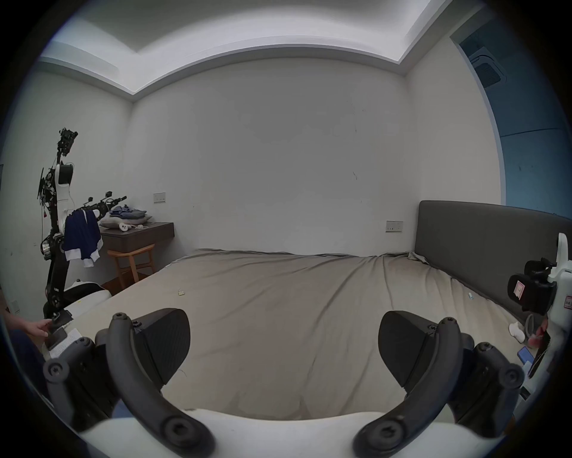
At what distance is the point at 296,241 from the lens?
53.61 inches

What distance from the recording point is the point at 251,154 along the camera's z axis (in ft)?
4.13

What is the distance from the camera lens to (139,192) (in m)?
1.38

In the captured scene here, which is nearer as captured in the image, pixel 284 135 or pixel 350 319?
pixel 350 319

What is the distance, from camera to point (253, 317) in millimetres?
583

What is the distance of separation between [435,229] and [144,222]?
2518 mm

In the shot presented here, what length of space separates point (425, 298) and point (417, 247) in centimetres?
80.7

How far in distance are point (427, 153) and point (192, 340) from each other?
2.06 metres

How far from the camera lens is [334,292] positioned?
0.76 meters

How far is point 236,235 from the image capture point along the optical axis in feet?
4.55

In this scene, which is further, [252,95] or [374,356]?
[252,95]

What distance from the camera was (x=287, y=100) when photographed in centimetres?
115.4

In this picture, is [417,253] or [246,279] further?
[417,253]

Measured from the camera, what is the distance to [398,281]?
812 millimetres

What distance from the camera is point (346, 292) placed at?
0.76m

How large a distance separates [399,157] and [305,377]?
5.265ft

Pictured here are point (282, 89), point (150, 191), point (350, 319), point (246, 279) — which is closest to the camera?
point (350, 319)

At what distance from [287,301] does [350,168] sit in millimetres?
1079

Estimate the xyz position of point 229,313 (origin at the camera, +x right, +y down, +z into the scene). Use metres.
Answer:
(-0.224, 0.329, 0.589)

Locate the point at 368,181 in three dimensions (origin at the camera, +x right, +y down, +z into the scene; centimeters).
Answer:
(66.4, -39.0, 123.3)

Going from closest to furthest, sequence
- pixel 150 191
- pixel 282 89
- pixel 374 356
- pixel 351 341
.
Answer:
1. pixel 374 356
2. pixel 351 341
3. pixel 282 89
4. pixel 150 191

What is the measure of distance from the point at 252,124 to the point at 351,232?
1.21 m

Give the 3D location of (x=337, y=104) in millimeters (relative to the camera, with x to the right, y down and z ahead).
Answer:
(424, -1052, 1127)
